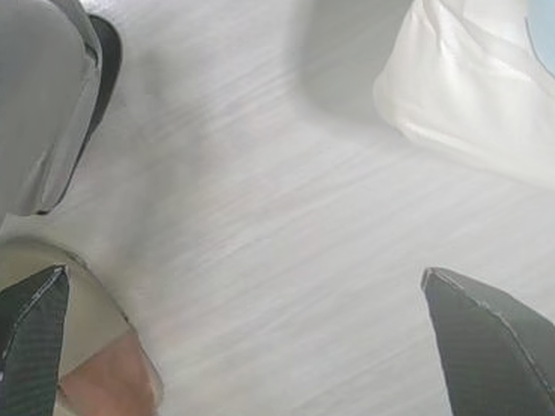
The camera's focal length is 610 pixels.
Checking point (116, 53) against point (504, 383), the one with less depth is point (504, 383).
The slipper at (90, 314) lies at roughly fifty-eight centimetres from the camera.
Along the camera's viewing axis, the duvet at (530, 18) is twenty-seven centimetres out.
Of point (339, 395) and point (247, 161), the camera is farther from point (339, 395).
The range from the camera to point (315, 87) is sixty centimetres.
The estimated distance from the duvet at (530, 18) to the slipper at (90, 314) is forty-five centimetres.
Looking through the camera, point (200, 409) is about sixty-seven centimetres away.
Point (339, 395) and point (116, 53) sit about forty-five centimetres from each other.
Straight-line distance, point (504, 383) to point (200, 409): sixty-three centimetres.
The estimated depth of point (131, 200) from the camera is fifty-nine centimetres.
